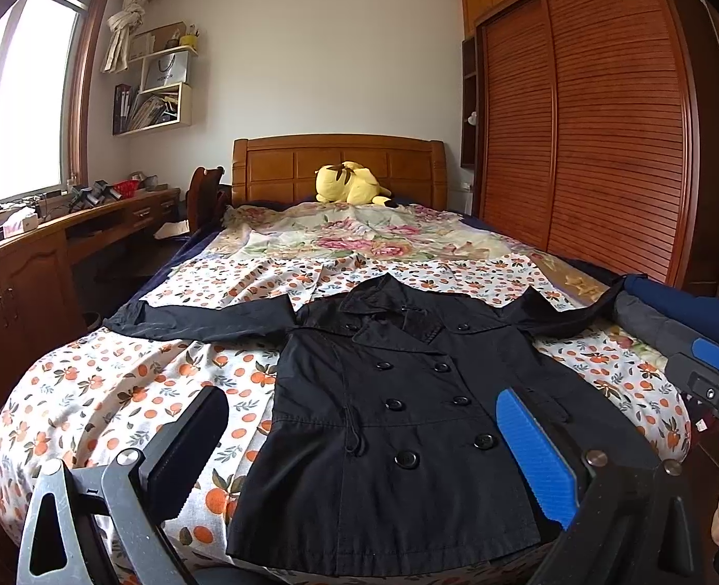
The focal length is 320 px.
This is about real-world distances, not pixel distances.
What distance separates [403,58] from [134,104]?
73.87 inches

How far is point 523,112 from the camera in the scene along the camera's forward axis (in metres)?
1.273

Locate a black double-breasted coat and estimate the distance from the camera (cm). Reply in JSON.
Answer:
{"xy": [395, 409], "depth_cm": 37.4}

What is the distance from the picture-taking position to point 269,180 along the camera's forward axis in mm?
1921

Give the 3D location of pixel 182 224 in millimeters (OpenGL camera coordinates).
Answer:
(-973, 380, -1541)

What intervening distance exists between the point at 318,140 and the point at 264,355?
179.6 centimetres

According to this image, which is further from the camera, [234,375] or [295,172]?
[295,172]

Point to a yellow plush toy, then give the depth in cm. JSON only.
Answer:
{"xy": [348, 183], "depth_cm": 181.4}

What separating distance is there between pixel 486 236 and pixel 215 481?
3.962ft

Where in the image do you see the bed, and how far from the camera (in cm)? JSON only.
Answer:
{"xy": [110, 399], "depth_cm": 33.6}

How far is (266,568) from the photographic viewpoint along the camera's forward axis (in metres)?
0.179

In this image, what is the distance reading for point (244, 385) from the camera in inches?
17.21

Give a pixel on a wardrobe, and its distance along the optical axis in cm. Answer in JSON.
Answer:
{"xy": [602, 124], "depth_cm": 78.7}

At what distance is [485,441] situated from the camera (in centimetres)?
30.3

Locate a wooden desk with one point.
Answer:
(32, 259)

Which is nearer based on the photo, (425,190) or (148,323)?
(148,323)

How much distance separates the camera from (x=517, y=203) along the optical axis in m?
1.469

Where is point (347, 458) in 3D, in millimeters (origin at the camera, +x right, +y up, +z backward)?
(-12, -169, -294)

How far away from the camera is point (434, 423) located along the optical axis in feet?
1.130

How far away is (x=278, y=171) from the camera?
75.52 inches

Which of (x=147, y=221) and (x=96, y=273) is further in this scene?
(x=147, y=221)

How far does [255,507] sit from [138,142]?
2.464m
